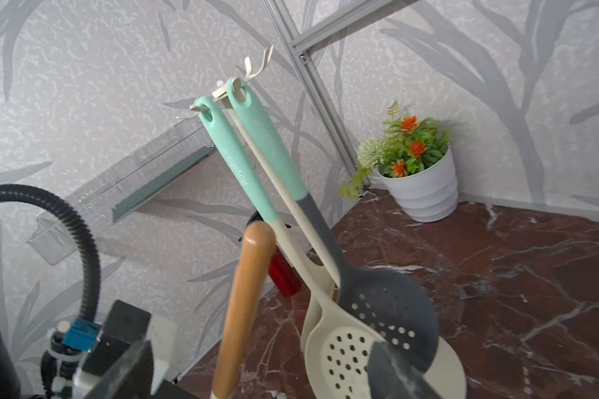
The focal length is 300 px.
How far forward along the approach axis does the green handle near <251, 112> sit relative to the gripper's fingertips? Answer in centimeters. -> 17.1 centimeters.
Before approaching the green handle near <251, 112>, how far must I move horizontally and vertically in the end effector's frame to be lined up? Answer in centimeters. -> Left by 0.7 centimeters and up by 2.8 centimeters.
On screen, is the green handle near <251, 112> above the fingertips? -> Yes.
